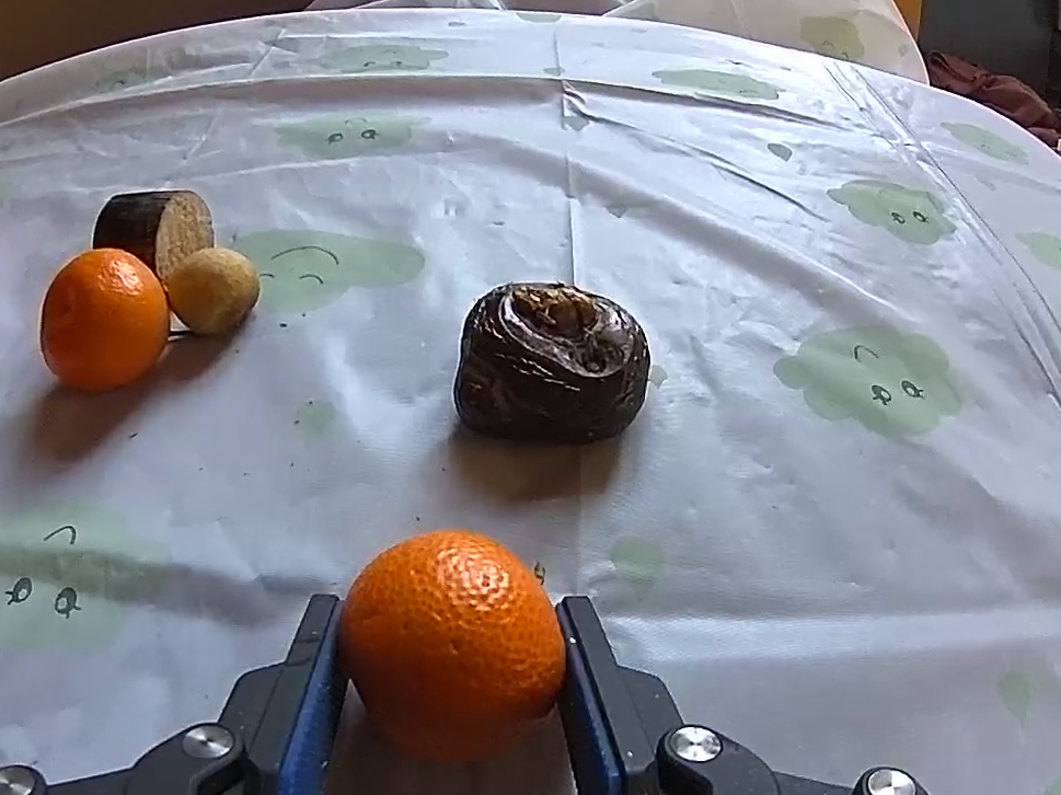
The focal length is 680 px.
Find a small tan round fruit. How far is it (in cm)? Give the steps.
Pixel: (211, 288)
Edges: (182, 321), (246, 257)
Apparent size = √((246 - 182)² + (321 - 257)²) = 91 px
Physical size ≈ 2.6 cm
Distance = focal length · physical size / apparent size = 680 · 2.6 / 91 = 19.4 cm
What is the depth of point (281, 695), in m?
0.09
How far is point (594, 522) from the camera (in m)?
0.14
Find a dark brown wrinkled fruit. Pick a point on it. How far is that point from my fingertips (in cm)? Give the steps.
Where the fingertips would meet: at (452, 624), depth ≈ 12.9 cm
Dark brown wrinkled fruit: at (552, 363), depth ≈ 14.6 cm
Ahead = object depth - fingertip depth = 14.6 - 12.9 = 1.7 cm
Right of the fingertips ≈ 2.2 cm
Down from the fingertips ≈ -5.3 cm
Total distance = √(ahead² + right² + down²) = √(1.7² + 2.2² + (-5.3)²) = 6.0 cm
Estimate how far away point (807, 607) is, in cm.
12.7
